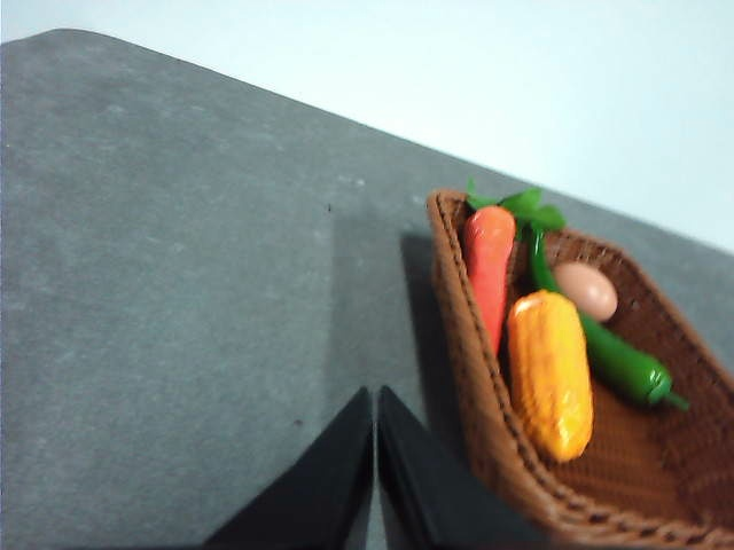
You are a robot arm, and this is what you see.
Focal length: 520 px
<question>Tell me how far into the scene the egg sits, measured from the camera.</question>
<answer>41.8 centimeters.</answer>
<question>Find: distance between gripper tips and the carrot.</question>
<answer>26.3 centimeters.</answer>
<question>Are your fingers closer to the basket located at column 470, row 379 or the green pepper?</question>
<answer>The basket.</answer>
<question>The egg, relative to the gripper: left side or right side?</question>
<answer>Right.</answer>
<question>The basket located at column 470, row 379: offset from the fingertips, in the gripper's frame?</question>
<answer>Right: 4.5 centimeters, down: 6.5 centimeters, forward: 11.3 centimeters.</answer>
